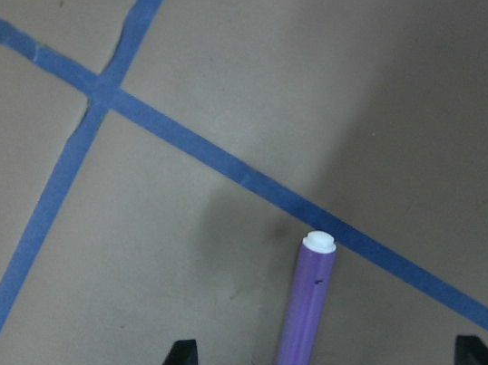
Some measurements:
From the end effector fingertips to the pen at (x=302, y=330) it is 3.6 cm.
